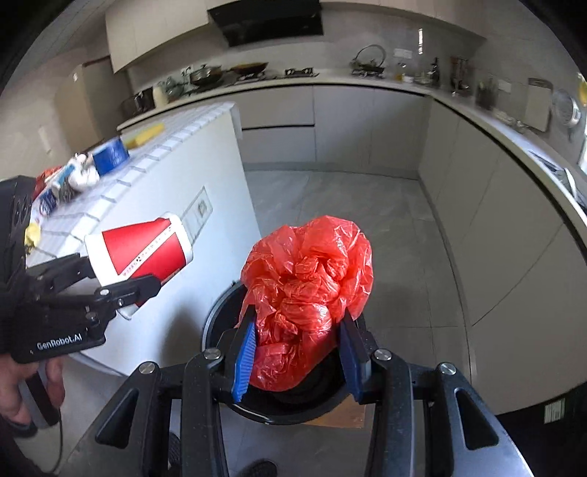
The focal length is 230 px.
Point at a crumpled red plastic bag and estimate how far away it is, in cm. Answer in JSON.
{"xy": [308, 289], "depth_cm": 9.8}
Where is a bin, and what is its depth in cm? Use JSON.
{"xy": [220, 323], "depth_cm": 32.7}
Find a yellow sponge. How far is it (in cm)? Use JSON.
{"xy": [145, 135], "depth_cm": 36.8}
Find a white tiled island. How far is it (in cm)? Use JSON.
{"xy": [175, 154], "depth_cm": 34.5}
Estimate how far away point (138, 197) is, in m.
0.277
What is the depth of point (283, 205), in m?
1.534
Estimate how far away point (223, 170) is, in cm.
56.8
